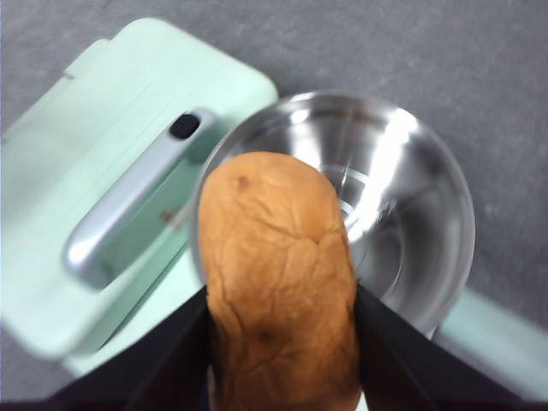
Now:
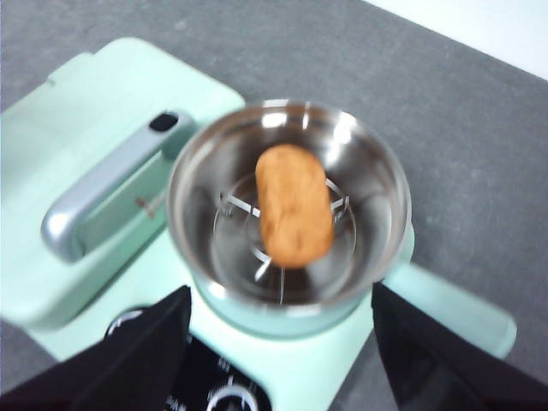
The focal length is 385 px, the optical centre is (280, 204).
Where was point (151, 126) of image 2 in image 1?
[171, 131]
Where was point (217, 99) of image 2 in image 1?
[242, 88]
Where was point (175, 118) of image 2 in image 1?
[197, 119]
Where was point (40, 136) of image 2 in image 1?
[59, 143]
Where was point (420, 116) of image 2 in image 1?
[478, 81]
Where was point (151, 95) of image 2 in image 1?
[171, 88]
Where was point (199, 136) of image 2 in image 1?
[222, 148]
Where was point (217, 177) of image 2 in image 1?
hidden
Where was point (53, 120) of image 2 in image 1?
[71, 124]
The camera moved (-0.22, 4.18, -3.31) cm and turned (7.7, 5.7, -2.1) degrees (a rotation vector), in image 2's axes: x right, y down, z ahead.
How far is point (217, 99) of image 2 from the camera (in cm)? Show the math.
Match in image 1: (242, 88)
Lens distortion: small
With the camera's turn undone = (242, 88) rotated by (-7.7, -5.7, 2.1) degrees = (208, 139)
Shift in y = 139 - 99 = 40 px
Pixels from centre = 139 - 204 = -65 px
Depth = (focal length * move down - pixels from centre * move ahead) / shift = (385 * 4.18 - (-65) * (-3.31)) / 40 = (1609.3 - 215.15) / 40 = 1394.15 / 40 = 34.9 cm
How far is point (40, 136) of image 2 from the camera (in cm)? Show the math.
Match in image 1: (59, 143)
Lens distortion: small
With the camera's turn undone = (59, 143) rotated by (-7.7, -5.7, 2.1) degrees = (10, 184)
Shift in y = 184 - 136 = 48 px
Pixels from centre = 184 - 204 = -20 px
Depth = (focal length * move down - pixels from centre * move ahead) / shift = (385 * 4.18 - (-20) * (-3.31)) / 48 = (1609.3 - 66.2) / 48 = 1543.1 / 48 = 32.1 cm
